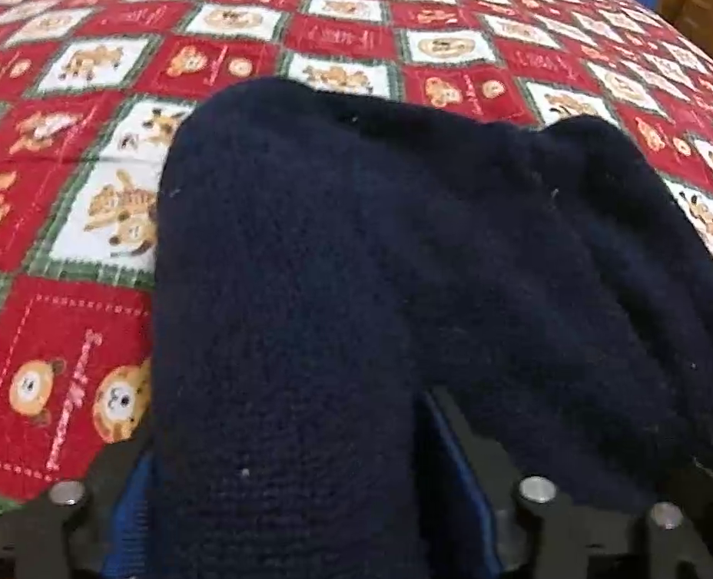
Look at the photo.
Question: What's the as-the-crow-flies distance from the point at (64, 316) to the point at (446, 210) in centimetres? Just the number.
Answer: 14.7

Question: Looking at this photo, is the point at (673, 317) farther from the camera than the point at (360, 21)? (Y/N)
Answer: N

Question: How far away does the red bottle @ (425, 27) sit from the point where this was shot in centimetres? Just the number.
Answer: Not visible

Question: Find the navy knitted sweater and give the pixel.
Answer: (387, 233)

